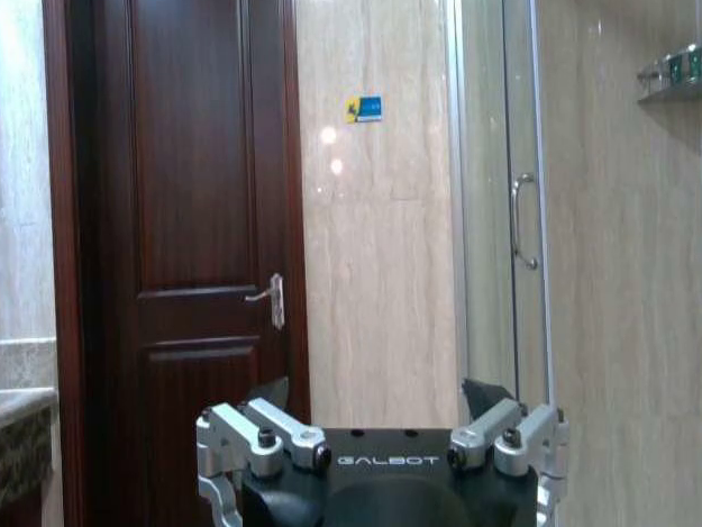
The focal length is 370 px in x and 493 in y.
The camera depth at pixel [691, 76] is 1.2 m.
The camera sees pixel [675, 435] at a depth of 1.2 m.
The estimated distance from pixel [308, 129] to pixel [193, 500] is 1.1 m.
Along the camera's viewing axis, pixel [308, 129] is 1.2 m out.
From where the picture was taken, pixel [207, 165] is about 1.3 m away.
